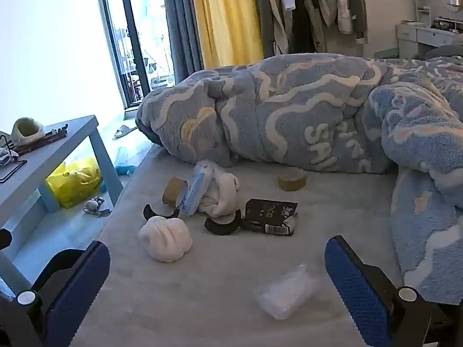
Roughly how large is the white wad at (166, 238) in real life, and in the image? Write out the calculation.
Real size ≈ 5.9 cm
Edge pixels: (149, 219), (182, 256)
Apparent size = √((182 − 149)² + (256 − 219)²) = 50 px
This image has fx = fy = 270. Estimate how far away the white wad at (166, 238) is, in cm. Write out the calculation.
Distance from the camera = focal length × real size ÷ apparent size = 270 × 5.9 ÷ 50 = 31.9 cm
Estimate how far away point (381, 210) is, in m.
0.340
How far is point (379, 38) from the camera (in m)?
1.873
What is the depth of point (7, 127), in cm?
102.4
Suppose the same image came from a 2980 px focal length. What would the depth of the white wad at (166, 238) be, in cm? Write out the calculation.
Distance from the camera = focal length × real size ÷ apparent size = 2980 × 5.9 ÷ 50 = 351.6 cm
